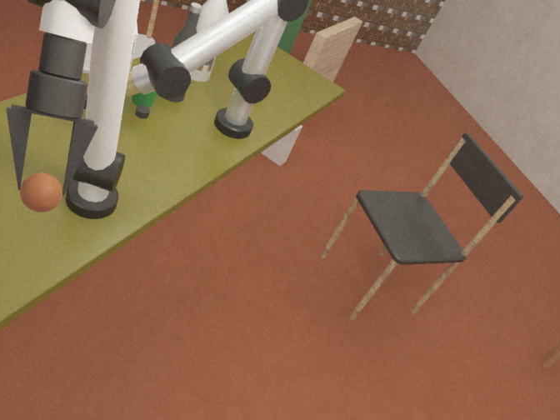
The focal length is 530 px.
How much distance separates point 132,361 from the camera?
2.004 m

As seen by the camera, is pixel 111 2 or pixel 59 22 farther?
pixel 111 2

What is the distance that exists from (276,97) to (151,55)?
72.5 centimetres

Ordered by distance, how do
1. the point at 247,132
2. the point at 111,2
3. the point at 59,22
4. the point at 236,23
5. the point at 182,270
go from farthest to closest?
1. the point at 182,270
2. the point at 247,132
3. the point at 236,23
4. the point at 111,2
5. the point at 59,22

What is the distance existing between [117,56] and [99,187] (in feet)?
1.164

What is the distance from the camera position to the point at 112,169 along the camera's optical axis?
1129 mm

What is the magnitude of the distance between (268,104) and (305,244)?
1137mm

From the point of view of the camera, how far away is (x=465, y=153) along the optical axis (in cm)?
247.0

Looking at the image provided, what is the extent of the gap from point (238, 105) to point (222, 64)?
42.7cm

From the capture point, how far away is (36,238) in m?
1.107

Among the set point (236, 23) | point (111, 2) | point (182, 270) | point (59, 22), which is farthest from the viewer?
point (182, 270)

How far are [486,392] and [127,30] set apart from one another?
2.374 meters

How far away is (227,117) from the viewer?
1613 mm

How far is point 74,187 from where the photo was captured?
1.202 m

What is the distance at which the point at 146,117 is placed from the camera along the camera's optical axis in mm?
1536

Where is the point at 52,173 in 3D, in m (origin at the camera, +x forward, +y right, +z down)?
(1.254, -0.540, -0.086)

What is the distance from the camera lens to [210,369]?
2.101 metres

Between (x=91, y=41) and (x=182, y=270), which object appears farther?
(x=182, y=270)

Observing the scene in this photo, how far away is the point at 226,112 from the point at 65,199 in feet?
1.950

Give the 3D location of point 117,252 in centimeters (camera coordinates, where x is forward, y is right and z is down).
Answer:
(233.9, -71.9, 19.0)

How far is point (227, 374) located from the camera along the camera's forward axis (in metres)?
2.113

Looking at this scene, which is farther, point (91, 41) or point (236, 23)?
point (236, 23)

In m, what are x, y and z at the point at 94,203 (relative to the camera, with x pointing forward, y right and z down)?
(1.188, -0.416, -0.014)
